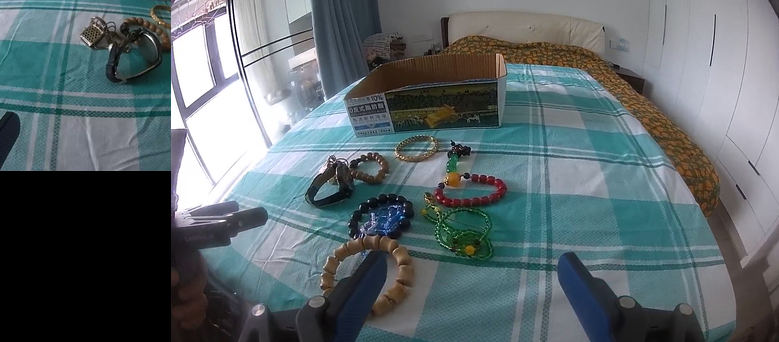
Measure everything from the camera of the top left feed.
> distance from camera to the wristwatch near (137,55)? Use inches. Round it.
9 inches.
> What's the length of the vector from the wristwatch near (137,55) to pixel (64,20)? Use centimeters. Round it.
Roughly 12 centimeters.
